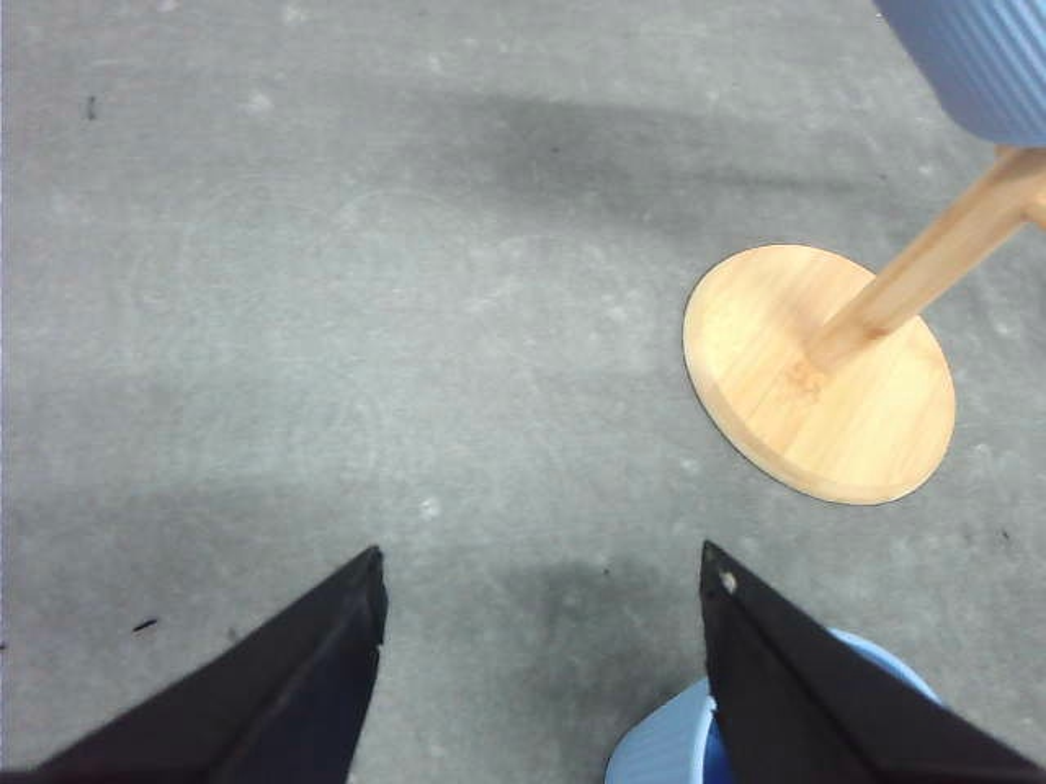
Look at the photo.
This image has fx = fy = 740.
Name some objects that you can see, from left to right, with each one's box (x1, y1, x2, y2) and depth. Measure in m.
- wooden mug holder: [683, 149, 1046, 505], 0.379 m
- blue cup: [876, 0, 1046, 147], 0.199 m

